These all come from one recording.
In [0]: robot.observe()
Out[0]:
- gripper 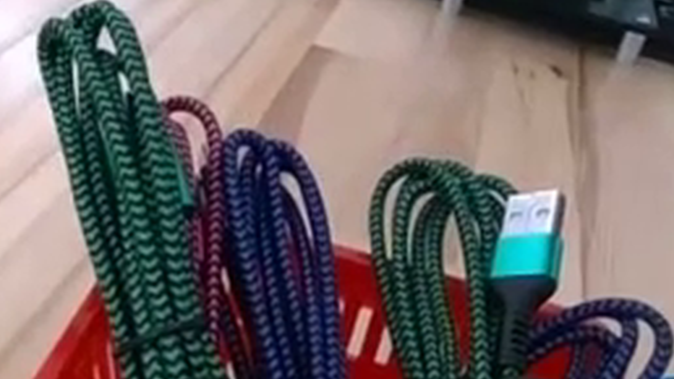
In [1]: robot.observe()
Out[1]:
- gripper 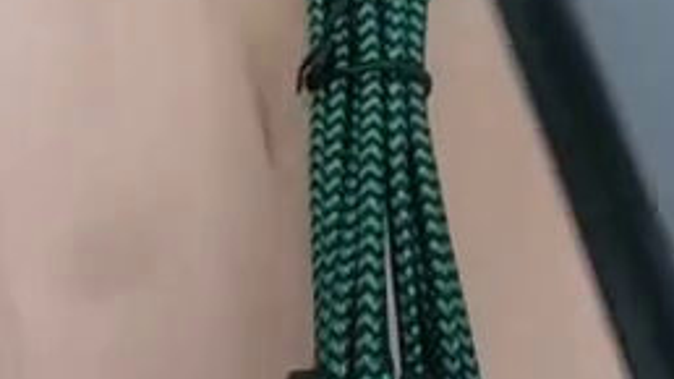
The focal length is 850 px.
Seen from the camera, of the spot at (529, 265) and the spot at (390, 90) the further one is the spot at (529, 265).
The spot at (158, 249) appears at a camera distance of 12.5 centimetres.
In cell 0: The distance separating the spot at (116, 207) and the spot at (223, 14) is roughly 30.9 centimetres.
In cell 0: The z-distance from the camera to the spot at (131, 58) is 15.9 centimetres.
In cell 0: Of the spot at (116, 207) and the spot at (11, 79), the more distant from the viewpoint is the spot at (11, 79).
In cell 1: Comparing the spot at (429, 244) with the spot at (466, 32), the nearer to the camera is the spot at (429, 244).
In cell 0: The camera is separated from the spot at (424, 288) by 18.5 centimetres.
